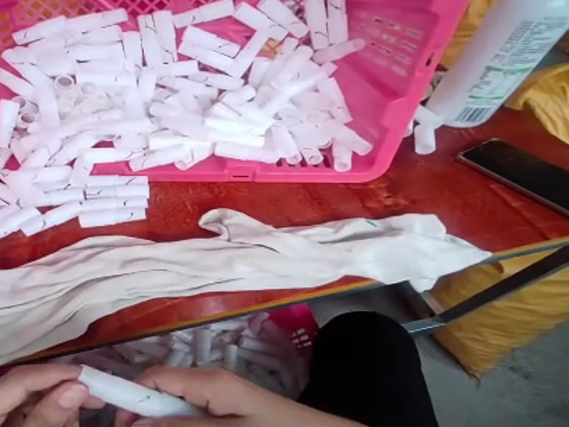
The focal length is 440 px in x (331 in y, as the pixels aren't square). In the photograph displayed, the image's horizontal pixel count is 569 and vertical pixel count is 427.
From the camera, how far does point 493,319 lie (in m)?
1.05

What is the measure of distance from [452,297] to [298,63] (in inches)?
29.72

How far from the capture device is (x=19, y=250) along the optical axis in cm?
40.7

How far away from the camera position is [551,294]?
3.326 ft

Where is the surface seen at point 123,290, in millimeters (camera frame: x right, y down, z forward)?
(-149, 96, 384)

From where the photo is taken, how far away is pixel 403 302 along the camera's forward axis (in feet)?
3.93

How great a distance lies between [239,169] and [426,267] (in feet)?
0.78

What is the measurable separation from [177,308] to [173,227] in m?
0.12

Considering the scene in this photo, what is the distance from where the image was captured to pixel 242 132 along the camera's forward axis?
50.8 centimetres

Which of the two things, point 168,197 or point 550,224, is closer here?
point 168,197

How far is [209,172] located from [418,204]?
0.798 ft

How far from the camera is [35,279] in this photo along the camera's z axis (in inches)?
14.10

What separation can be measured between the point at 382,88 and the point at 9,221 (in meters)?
0.43

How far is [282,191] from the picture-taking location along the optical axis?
53.3 centimetres

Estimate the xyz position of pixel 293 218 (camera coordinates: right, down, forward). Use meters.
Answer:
(0.006, 0.007, 0.505)

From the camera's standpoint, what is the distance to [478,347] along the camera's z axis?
1.14 metres

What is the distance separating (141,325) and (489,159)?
2.037 feet

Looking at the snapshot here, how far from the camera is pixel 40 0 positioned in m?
0.47

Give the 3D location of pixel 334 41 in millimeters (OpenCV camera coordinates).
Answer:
(52, -269, 560)
